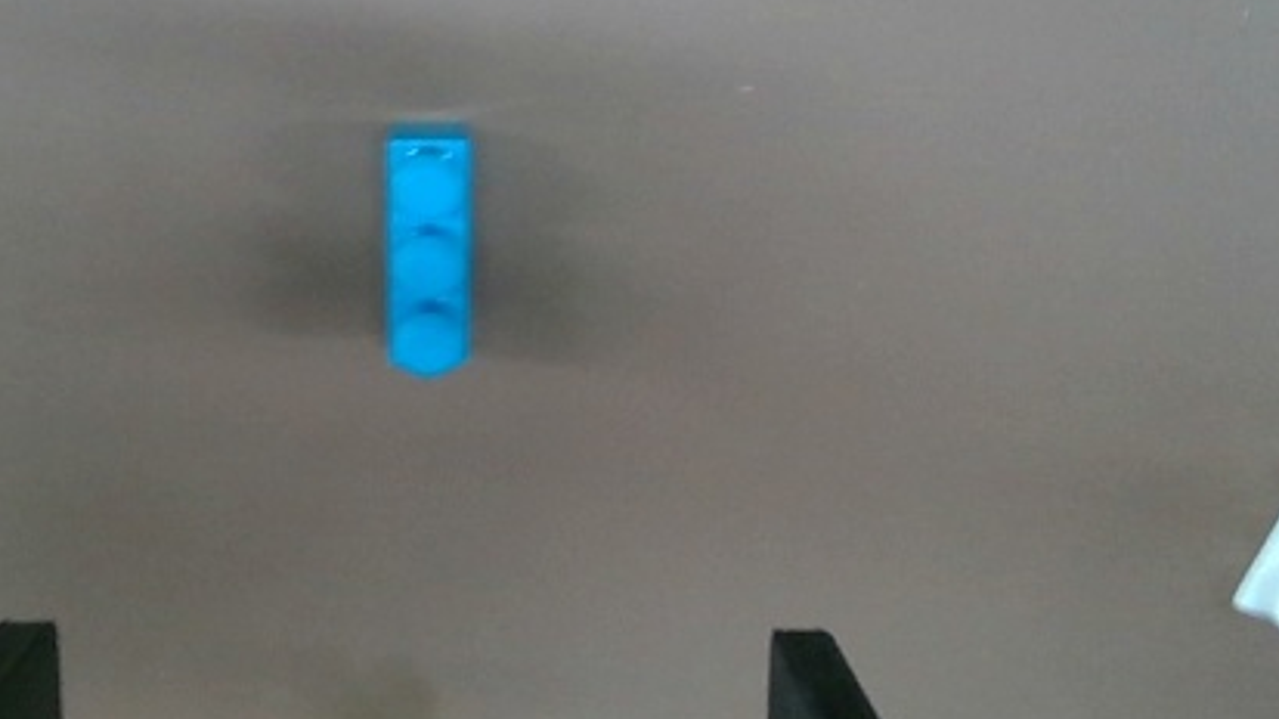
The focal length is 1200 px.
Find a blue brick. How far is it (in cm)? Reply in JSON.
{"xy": [428, 156], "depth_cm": 46.3}
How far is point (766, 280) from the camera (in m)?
0.533
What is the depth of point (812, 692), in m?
0.130
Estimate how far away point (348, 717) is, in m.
0.577
